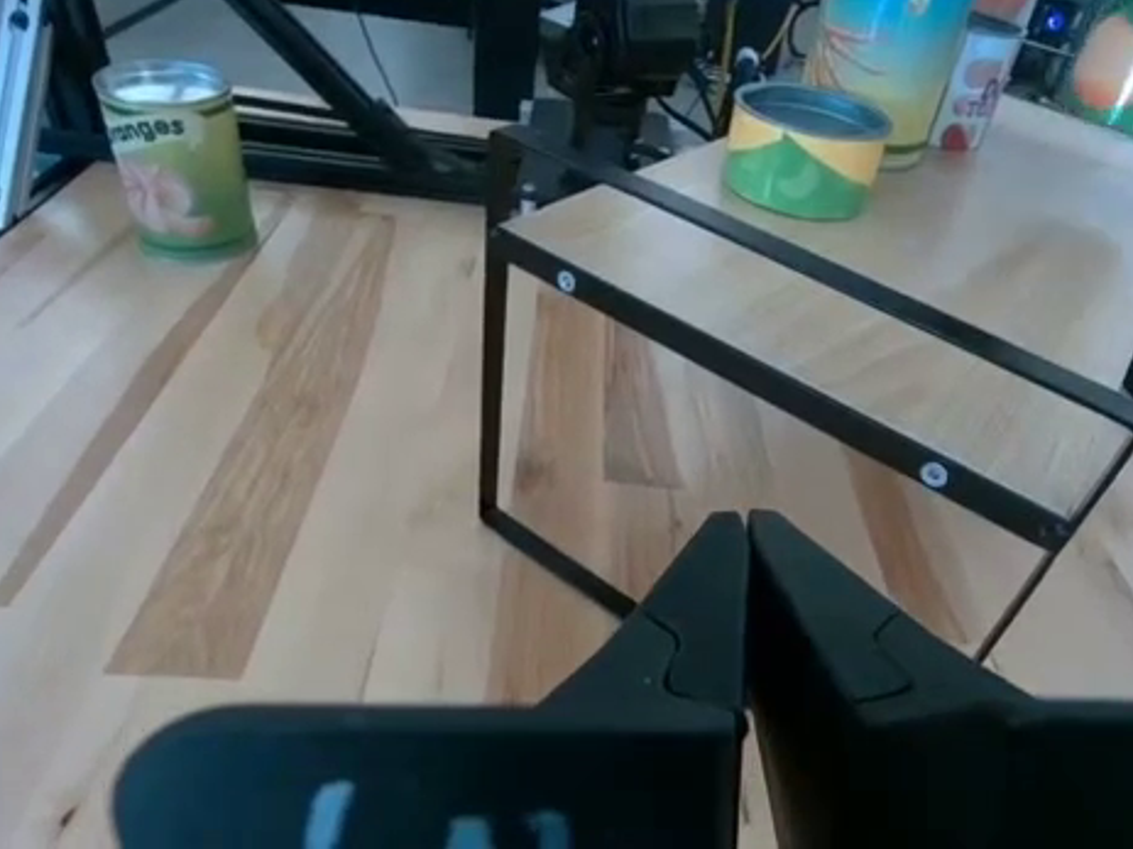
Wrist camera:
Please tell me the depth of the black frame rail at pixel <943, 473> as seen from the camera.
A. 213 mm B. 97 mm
A.
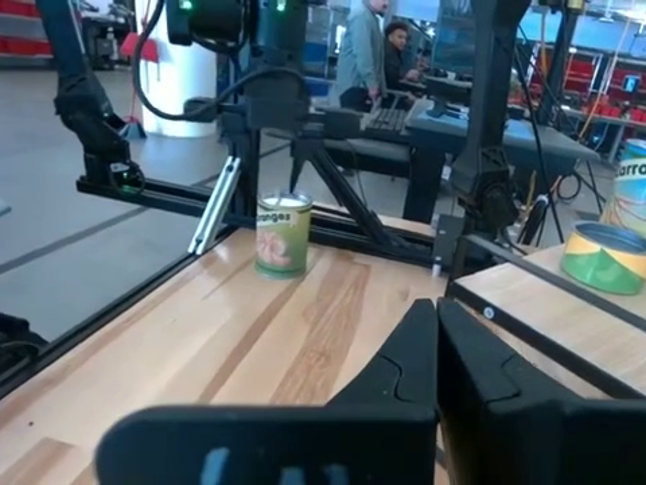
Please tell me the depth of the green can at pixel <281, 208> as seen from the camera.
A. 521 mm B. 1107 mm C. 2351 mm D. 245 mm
A.
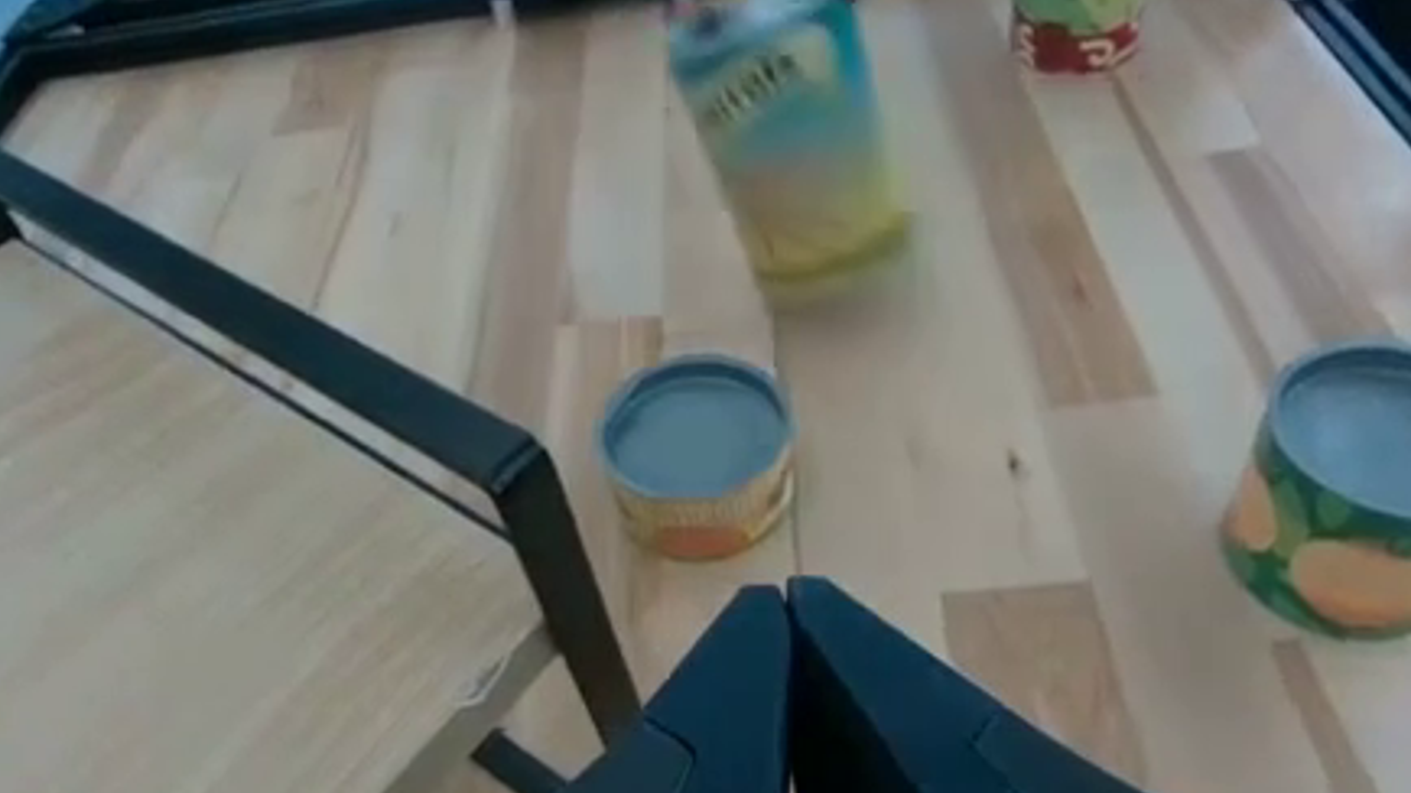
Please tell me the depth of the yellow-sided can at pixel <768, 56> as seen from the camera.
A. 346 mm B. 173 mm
A.
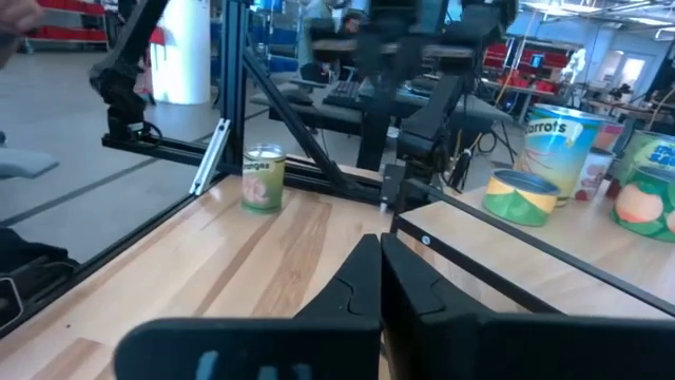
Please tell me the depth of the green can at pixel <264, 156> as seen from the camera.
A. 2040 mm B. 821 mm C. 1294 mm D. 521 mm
D.
